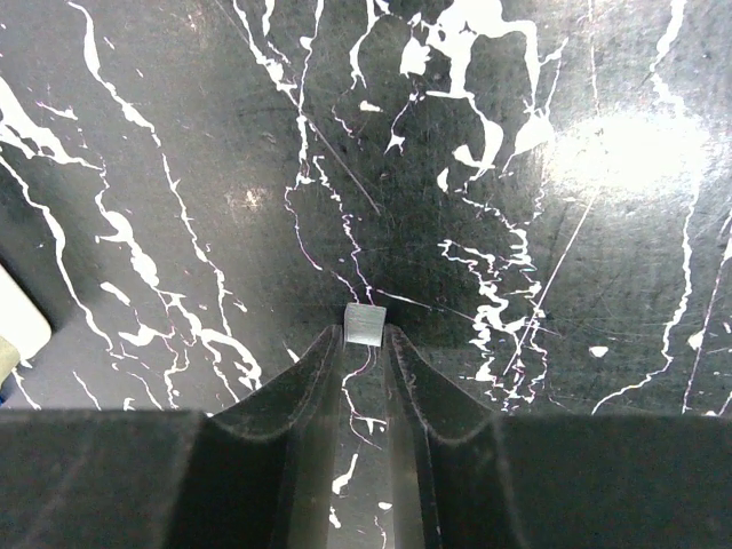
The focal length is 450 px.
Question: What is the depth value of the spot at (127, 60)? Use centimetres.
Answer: 11.5cm

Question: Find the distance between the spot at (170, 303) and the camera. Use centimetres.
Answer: 16.0cm

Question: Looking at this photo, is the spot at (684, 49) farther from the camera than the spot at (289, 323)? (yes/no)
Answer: no

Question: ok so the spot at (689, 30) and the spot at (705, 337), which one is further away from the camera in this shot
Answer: the spot at (705, 337)

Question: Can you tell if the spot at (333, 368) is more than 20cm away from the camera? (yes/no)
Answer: no

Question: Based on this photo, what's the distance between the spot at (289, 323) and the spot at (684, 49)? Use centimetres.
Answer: 13.0cm

